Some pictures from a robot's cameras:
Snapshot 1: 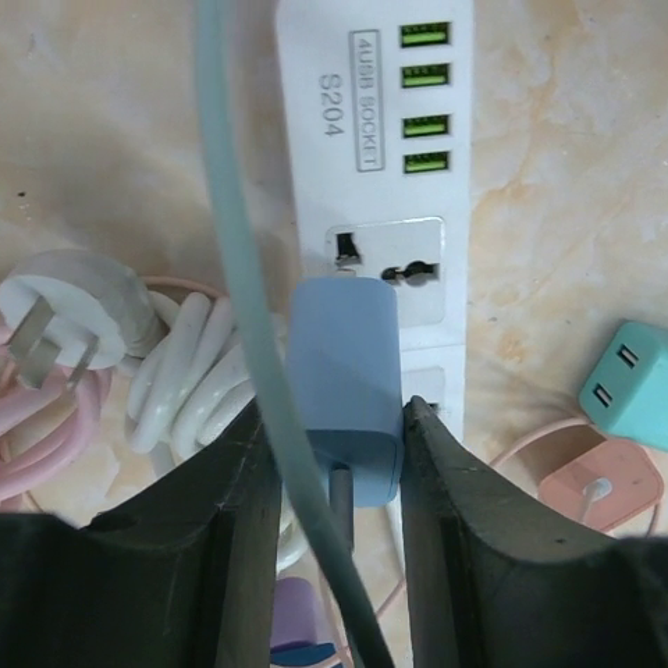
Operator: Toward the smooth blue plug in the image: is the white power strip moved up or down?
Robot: Down.
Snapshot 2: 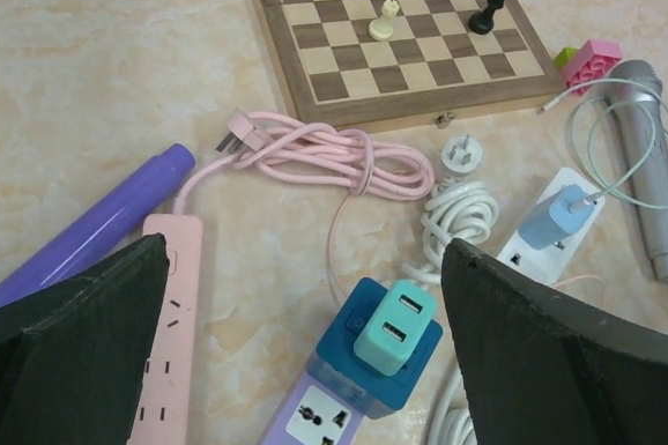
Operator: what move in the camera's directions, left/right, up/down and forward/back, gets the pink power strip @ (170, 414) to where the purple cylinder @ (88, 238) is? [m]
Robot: 0.067 m to the left, 0.107 m up, 0.037 m forward.
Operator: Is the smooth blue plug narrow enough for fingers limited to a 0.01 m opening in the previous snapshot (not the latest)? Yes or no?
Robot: No.
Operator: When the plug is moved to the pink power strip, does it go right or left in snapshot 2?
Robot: Left.
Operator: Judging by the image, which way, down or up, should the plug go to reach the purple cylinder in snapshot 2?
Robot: Up.
